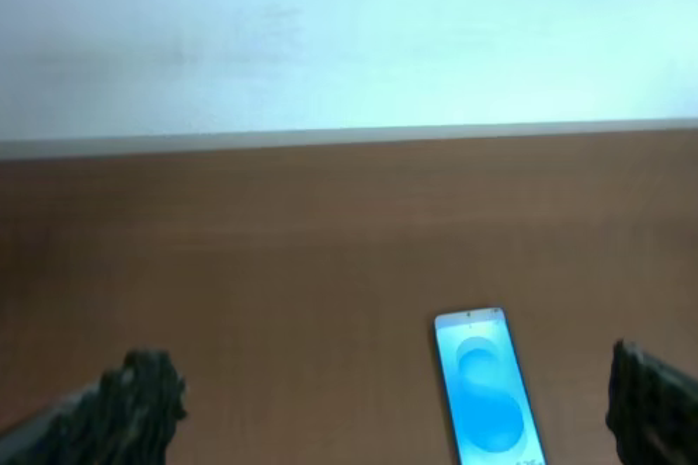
My hand camera: how far up or down to the phone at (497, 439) from my aim?
[a] up by 11 inches [b] down by 11 inches
b

Would the gripper still be short of the phone after advancing 20 inches in the direction it points?
[a] Yes [b] No
b

The gripper needs to line up with the phone; what side-to-side move does that take?
[a] left by 4 inches [b] right by 4 inches
b

